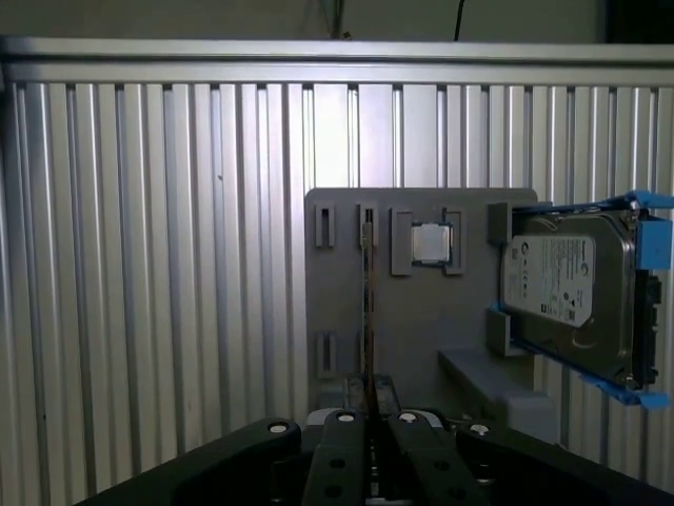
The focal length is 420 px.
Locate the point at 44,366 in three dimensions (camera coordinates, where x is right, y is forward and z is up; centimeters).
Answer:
(-25.5, 35.8, -9.4)

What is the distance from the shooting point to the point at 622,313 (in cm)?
22.9

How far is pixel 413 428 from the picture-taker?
0.363ft

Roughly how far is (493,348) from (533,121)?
0.20m

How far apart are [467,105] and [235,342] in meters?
0.29

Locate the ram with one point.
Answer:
(368, 305)

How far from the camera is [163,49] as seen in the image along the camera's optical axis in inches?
13.61

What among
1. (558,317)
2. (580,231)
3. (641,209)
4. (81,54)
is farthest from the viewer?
(81,54)

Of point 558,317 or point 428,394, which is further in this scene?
point 428,394

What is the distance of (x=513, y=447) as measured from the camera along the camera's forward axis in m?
0.10

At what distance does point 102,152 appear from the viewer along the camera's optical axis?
0.35 metres

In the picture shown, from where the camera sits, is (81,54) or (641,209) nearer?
(641,209)

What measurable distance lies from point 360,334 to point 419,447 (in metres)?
0.27

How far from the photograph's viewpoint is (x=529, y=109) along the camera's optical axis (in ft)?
1.23

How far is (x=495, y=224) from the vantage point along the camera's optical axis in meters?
0.35

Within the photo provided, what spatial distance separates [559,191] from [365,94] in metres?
0.20

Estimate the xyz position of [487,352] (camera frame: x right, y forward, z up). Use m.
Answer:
(0.134, 0.372, -0.085)

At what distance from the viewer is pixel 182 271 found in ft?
1.18
